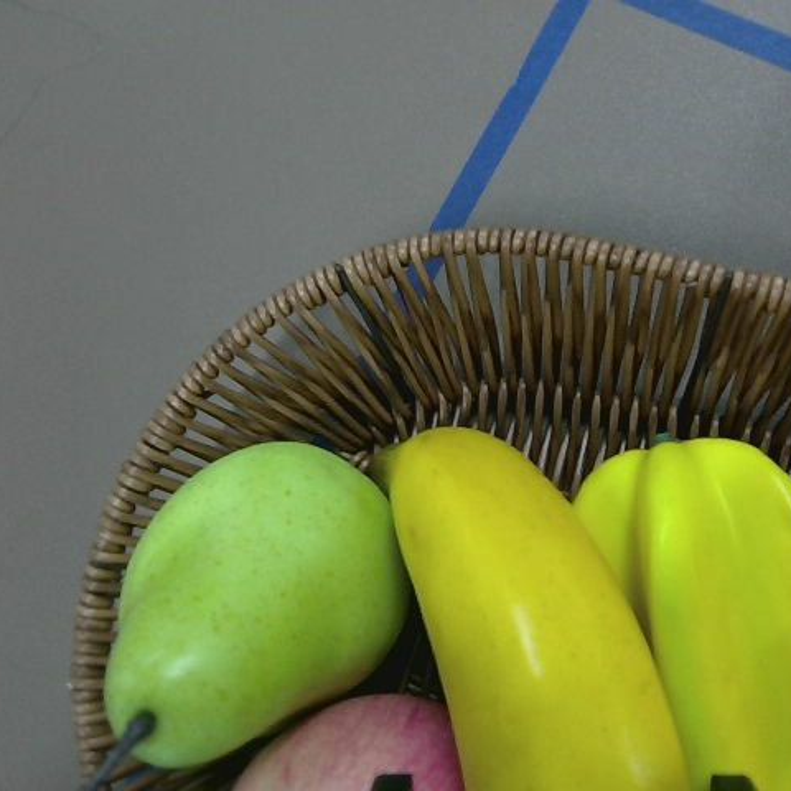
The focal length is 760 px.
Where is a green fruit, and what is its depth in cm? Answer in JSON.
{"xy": [264, 602], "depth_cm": 16.9}
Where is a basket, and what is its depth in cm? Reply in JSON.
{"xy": [579, 346], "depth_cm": 22.0}
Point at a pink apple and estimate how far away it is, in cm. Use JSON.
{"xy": [366, 737], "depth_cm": 16.2}
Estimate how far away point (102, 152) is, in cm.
27.6
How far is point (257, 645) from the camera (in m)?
0.17
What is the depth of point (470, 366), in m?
0.23
